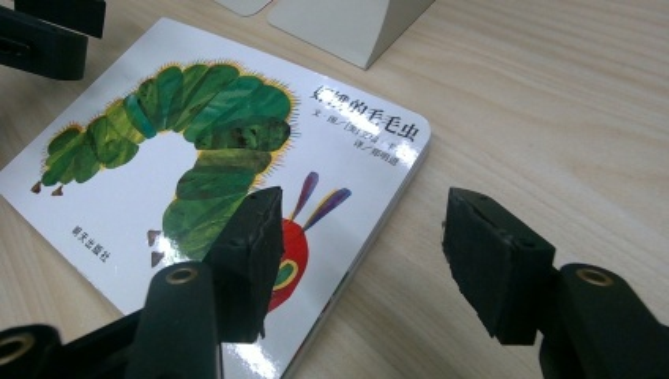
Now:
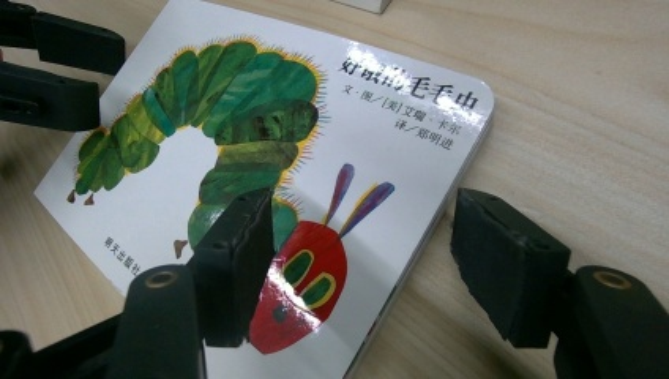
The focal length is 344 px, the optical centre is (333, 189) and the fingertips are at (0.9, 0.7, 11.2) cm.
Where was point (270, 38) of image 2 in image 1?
[252, 65]
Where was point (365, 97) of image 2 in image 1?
[331, 120]
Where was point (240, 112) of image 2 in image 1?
[221, 123]
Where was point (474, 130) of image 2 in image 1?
[415, 152]
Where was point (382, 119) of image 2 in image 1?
[344, 138]
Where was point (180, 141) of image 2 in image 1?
[159, 143]
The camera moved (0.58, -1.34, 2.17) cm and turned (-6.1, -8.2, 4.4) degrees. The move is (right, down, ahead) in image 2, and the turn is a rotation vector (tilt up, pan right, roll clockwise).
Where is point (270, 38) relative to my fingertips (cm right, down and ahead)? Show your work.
Same point in image 1: (252, 65)
Lens distortion: small
With the camera's turn undone = (252, 65) rotated by (6.1, 8.2, -4.4) degrees = (289, 31)
Shift in x = 289 - 270 = 19 px
Pixels from centre = 289 - 333 = -44 px
Depth = (focal length * move right - pixels from centre * move ahead) / shift = (344 * 0.58 - (-44) * 2.17) / 19 = (199.52 - (-95.48)) / 19 = 295 / 19 = 15.5 cm
Right of the camera = (x - centre x) * depth / focal length = (270 - 333) * 15.5 / 344 = -2.8 cm
Down from the camera = (y - centre y) * depth / focal length = (38 - 189) * 15.5 / 344 = -6.8 cm
Offset = (right, down, depth) - fingertips = (-2.8, -6.8, 15.5) - (0.9, 0.7, 11.2) = (-3.7, -7.5, 4.3) cm
Would closing now pinch that exact spot? no
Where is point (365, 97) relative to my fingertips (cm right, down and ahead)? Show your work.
Same point in image 1: (331, 120)
Lens distortion: small
With the camera's turn undone = (331, 120) rotated by (6.1, 8.2, -4.4) degrees = (374, 79)
Shift in y = 79 - 97 = -18 px
Pixels from centre = 79 - 189 = -110 px
Depth = (focal length * move down - pixels from centre * move ahead) / shift = (344 * (-1.34) - (-110) * 2.17) / (-18) = (-460.96 - (-238.7)) / (-18) = -222.26 / (-18) = 12.3 cm
Right of the camera = (x - centre x) * depth / focal length = (365 - 333) * 12.3 / 344 = 1.1 cm
Down from the camera = (y - centre y) * depth / focal length = (97 - 189) * 12.3 / 344 = -3.3 cm
Offset = (right, down, depth) - fingertips = (1.1, -3.3, 12.3) - (0.9, 0.7, 11.2) = (0.2, -4.0, 1.1) cm
Would closing now pinch that exact spot? no
